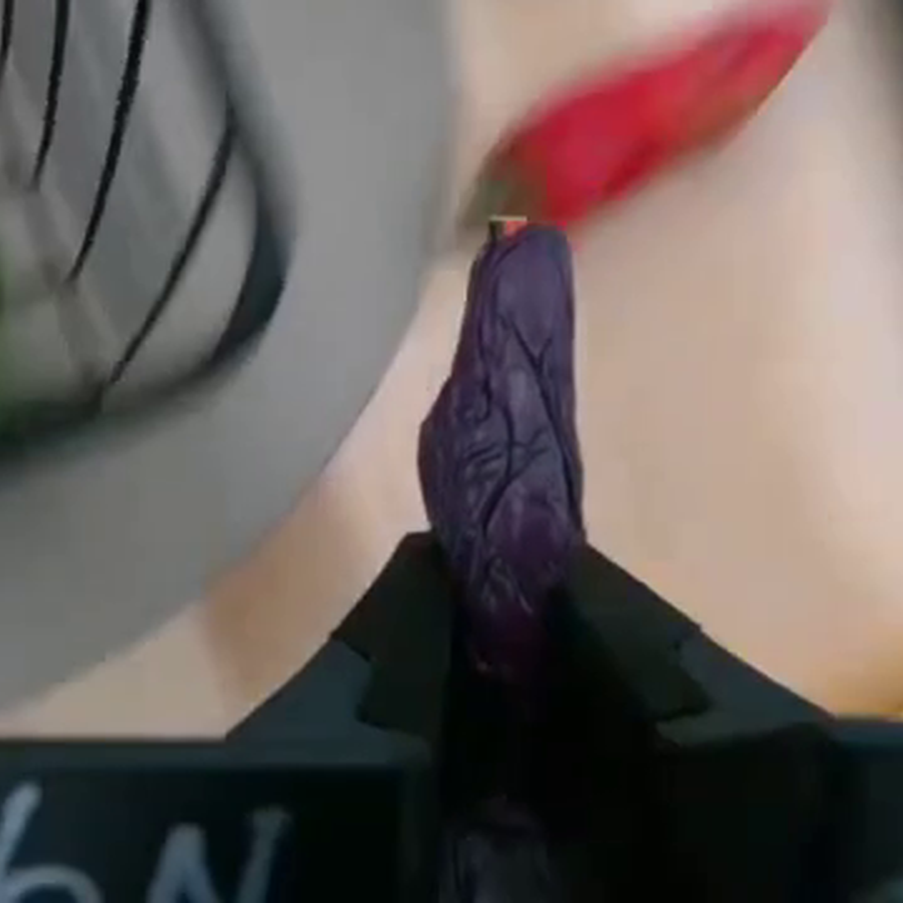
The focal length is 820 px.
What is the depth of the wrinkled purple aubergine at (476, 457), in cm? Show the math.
Real size ~ 1.8 cm
Endpoints: (419, 460), (577, 454)
Size in the image = sqrt((577 - 419)**2 + (460 - 454)**2) = 158 px
Distance from the camera = focal length * real size / size in the image = 820 * 1.8 / 158 = 9.3 cm
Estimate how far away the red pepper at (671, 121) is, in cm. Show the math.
Real size ~ 3.0 cm
Endpoints: (638, 65), (689, 152)
Size in the image = sqrt((689 - 638)**2 + (152 - 65)**2) = 101 px
Distance from the camera = focal length * real size / size in the image = 820 * 3.0 / 101 = 24.4 cm
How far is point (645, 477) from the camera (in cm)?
25.1
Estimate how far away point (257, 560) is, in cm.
22.0
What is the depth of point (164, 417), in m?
0.216
